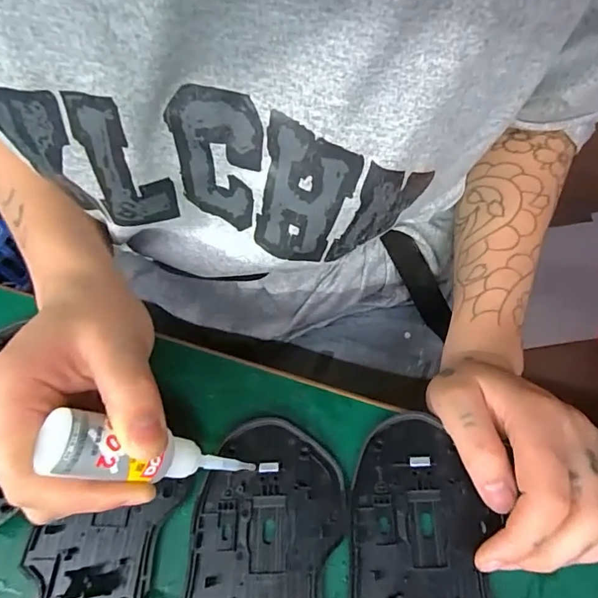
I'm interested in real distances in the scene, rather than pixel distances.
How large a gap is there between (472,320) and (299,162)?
0.153 meters

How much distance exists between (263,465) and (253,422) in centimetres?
2.4

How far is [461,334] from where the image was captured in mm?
289

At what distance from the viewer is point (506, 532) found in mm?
192

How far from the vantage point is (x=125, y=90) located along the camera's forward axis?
19.0cm

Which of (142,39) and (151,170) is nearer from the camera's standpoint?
(142,39)

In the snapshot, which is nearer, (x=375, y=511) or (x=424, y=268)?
(x=375, y=511)

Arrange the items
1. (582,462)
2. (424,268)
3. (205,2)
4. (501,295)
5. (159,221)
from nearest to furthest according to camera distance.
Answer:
(205,2) < (582,462) < (159,221) < (501,295) < (424,268)

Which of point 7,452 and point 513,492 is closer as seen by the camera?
point 7,452

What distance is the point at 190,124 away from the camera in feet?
0.688

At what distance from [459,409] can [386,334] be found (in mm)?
181

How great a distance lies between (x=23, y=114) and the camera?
0.207 m

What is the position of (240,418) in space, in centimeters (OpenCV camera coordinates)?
(-3.1, 6.6, 25.9)

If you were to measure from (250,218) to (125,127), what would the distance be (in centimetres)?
7.4

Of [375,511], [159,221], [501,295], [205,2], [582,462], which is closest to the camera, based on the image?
[205,2]

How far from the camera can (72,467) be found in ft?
0.566

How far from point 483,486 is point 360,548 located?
65 millimetres

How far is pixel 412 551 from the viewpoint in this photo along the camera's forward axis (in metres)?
0.216

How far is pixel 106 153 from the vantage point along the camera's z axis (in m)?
0.215

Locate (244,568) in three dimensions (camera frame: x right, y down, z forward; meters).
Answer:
(-0.025, 0.127, 0.222)

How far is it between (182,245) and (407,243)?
17.1 cm

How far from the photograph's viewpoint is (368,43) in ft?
0.565

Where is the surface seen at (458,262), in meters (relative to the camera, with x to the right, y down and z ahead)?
(0.114, -0.026, 0.322)
